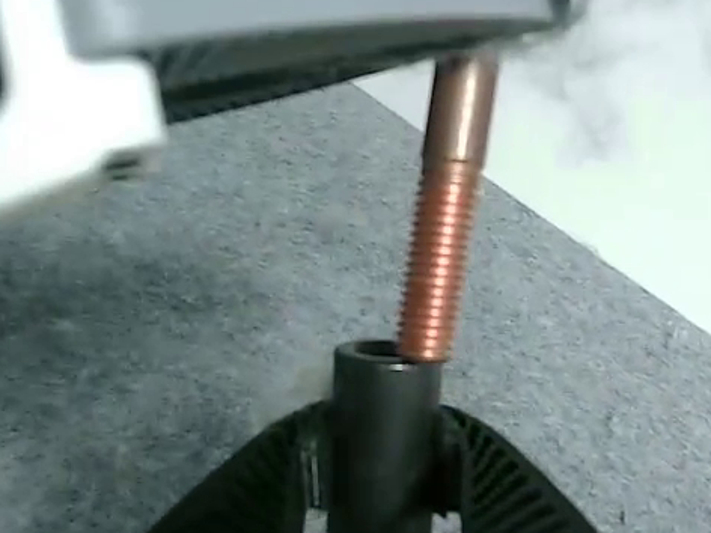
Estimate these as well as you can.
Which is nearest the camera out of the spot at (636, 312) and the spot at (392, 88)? the spot at (636, 312)
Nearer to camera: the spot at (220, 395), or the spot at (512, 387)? the spot at (220, 395)
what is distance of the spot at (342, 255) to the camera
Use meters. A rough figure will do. 0.39 m
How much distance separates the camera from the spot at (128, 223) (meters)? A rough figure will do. 0.36 m
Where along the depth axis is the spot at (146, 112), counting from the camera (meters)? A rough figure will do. 0.07 m
